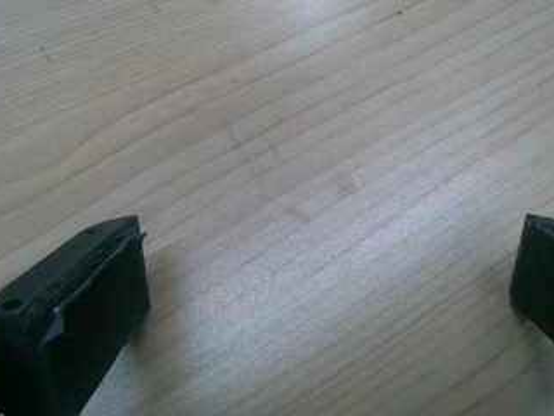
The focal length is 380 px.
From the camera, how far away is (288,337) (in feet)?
0.309

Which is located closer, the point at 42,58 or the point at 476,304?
the point at 476,304

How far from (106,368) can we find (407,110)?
0.360ft

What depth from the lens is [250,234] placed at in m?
0.106

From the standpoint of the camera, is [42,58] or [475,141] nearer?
[475,141]

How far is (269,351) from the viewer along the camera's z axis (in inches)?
3.66

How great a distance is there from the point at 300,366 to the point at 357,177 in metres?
0.055

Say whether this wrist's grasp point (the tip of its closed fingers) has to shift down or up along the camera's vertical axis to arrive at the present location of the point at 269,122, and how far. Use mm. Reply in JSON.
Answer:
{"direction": "up", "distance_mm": 35}

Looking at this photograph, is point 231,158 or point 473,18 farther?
point 473,18

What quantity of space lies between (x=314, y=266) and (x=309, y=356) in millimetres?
23

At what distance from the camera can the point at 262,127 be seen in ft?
0.396

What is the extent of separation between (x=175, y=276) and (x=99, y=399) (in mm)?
33

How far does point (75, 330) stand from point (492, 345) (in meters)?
0.093

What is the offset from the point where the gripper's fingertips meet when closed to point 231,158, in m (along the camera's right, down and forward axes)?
(-0.027, -0.023, 0.003)

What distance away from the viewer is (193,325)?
96 mm

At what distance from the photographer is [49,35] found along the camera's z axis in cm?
14.2

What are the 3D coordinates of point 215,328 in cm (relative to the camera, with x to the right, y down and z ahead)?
(-1.5, 3.1, 9.6)

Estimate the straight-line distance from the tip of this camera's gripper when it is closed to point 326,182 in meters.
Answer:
0.015

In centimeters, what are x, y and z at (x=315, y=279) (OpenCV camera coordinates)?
(1.0, 1.9, 10.0)

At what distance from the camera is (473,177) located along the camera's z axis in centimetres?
11.0

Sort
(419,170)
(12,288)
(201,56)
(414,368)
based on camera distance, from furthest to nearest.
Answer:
(201,56) → (419,170) → (414,368) → (12,288)

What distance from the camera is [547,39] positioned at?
0.133 metres

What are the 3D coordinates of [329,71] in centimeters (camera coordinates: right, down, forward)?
(1.8, -4.7, 12.9)

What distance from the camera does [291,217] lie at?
107 mm

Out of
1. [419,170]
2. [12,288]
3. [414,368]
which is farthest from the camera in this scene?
[419,170]

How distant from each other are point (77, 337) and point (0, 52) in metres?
0.127

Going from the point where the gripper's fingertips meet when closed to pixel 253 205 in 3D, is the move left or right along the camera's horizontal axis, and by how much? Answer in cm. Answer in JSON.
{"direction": "left", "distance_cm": 2.0}
